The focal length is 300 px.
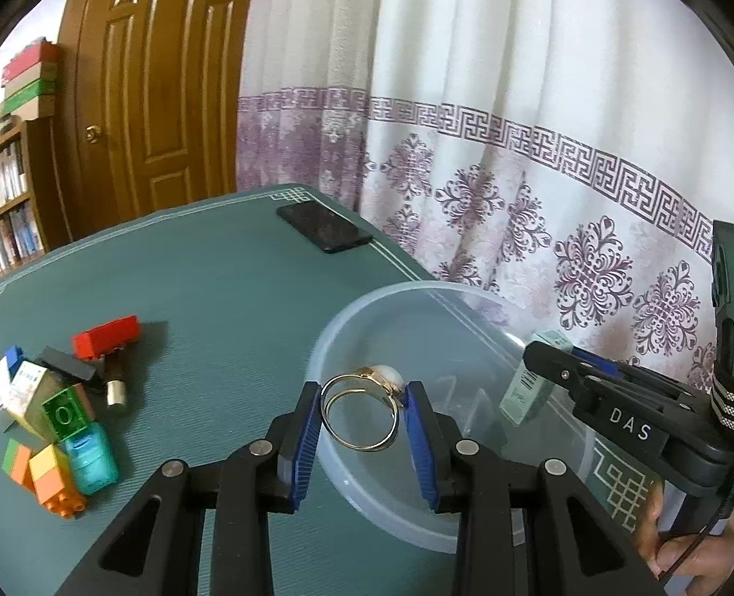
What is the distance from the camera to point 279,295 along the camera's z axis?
0.994ft

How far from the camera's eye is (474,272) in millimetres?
549

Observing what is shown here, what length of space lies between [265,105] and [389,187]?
367 millimetres

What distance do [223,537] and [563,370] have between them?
0.521ft

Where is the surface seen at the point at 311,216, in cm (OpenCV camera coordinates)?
(-8.5, -12.7, 44.9)

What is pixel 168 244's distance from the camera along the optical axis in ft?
1.20

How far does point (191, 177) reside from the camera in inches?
40.83

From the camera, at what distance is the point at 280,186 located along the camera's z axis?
582 mm

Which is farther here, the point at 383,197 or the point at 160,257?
the point at 383,197

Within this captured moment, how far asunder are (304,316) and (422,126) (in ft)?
1.53

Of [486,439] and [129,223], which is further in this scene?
[129,223]

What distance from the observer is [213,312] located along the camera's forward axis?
0.887 ft

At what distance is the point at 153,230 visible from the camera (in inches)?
15.57

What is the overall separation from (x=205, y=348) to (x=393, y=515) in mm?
201

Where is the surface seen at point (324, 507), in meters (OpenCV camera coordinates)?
(-0.025, 0.126, 0.148)

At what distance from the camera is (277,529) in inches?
5.18

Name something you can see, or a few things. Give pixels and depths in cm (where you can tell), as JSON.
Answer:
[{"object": "pearl", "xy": [362, 412], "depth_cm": 20.6}, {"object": "box", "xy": [531, 393], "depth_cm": 16.3}, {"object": "red block", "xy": [105, 335], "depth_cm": 17.5}, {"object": "black phone", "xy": [323, 227], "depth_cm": 42.3}, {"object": "patterned curtain", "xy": [536, 183], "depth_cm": 33.2}, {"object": "clear plastic bowl", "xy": [365, 496]}]

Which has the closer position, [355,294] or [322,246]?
[355,294]
